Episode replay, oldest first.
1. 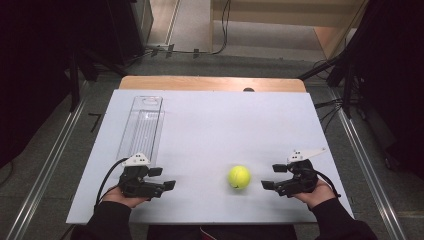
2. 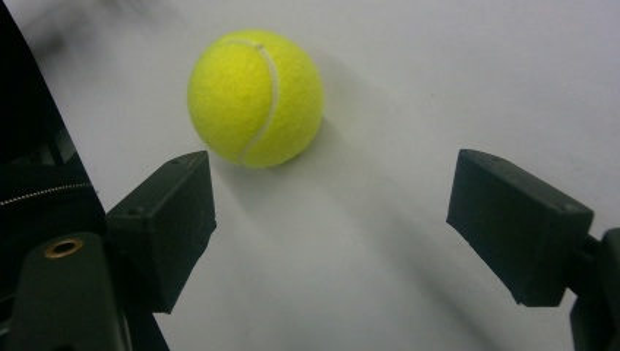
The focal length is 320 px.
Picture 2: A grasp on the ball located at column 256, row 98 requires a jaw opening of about 6.1cm.
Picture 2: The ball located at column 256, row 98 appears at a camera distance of 12.9cm.
